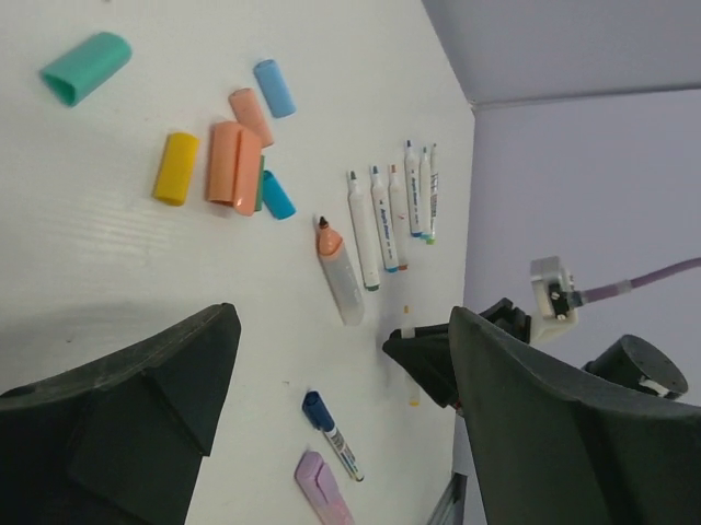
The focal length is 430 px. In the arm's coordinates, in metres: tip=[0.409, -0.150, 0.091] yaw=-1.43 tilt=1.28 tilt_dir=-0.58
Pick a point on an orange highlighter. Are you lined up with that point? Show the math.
Orange highlighter: pixel (332, 251)
Going straight down, the gripper lands at: (163, 295)
Error right in the image ≈ 0.136 m
Error up in the image ≈ 0.013 m
Image right, in the arm's axes = (cos(yaw), sin(yaw)) = (cos(-1.43), sin(-1.43)) = (0.140, -0.990)
Image up, in the arm's axes = (-sin(yaw), cos(yaw)) = (0.990, 0.140)
Move = error right × image right + error up × image up = 0.136 × (0.140, -0.990) + 0.013 × (0.990, 0.140) = (0.032, -0.133) m
Goal = tip + move = (0.409, -0.150) + (0.032, -0.133) = (0.441, -0.283) m
Length of the move = √(0.032² + (-0.133)²) = 0.137 m
Lined up (within 0.02 m)? 0.137 ≥ 0.02, so no
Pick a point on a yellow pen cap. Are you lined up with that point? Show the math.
Yellow pen cap: pixel (181, 144)
Going straight down, the gripper lands at: (163, 295)
Error right in the image ≈ 0.005 m
Error up in the image ≈ 0.065 m
Image right, in the arm's axes = (cos(yaw), sin(yaw)) = (cos(-1.43), sin(-1.43)) = (0.140, -0.990)
Image up, in the arm's axes = (-sin(yaw), cos(yaw)) = (0.990, 0.140)
Move = error right × image right + error up × image up = 0.005 × (0.140, -0.990) + 0.065 × (0.990, 0.140) = (0.065, 0.004) m
Goal = tip + move = (0.409, -0.150) + (0.065, 0.004) = (0.474, -0.146) m
Length of the move = √(0.065² + 0.004²) = 0.065 m
Lined up (within 0.02 m)? 0.065 ≥ 0.02, so no
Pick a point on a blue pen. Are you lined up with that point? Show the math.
Blue pen: pixel (312, 405)
Going straight down, the gripper lands at: (163, 295)
Error right in the image ≈ 0.119 m
Error up in the image ≈ -0.095 m
Image right, in the arm's axes = (cos(yaw), sin(yaw)) = (cos(-1.43), sin(-1.43)) = (0.140, -0.990)
Image up, in the arm's axes = (-sin(yaw), cos(yaw)) = (0.990, 0.140)
Move = error right × image right + error up × image up = 0.119 × (0.140, -0.990) + (-0.095) × (0.990, 0.140) = (-0.077, -0.131) m
Goal = tip + move = (0.409, -0.150) + (-0.077, -0.131) = (0.332, -0.281) m
Length of the move = √((-0.077)² + (-0.131)²) = 0.152 m
Lined up (within 0.02 m)? 0.152 ≥ 0.02, so no
